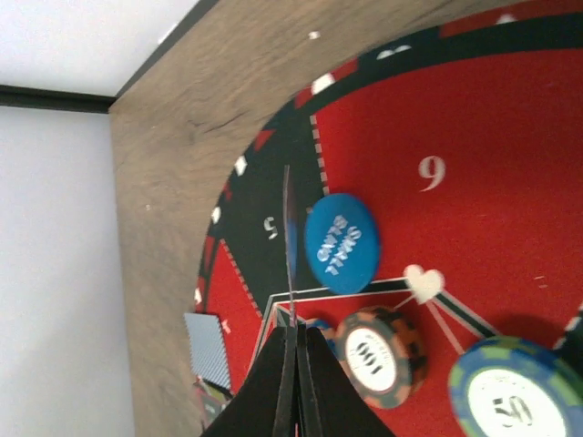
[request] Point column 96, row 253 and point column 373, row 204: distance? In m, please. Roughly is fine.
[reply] Looks like 0.66 m.
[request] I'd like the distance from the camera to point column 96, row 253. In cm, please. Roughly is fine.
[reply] I'd say 67 cm.
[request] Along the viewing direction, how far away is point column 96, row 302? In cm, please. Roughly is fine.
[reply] 68 cm or so.
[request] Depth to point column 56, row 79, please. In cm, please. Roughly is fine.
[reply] Close to 53 cm.
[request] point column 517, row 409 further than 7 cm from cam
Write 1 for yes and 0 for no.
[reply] 1
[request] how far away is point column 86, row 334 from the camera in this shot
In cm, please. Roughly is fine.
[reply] 67 cm, roughly.
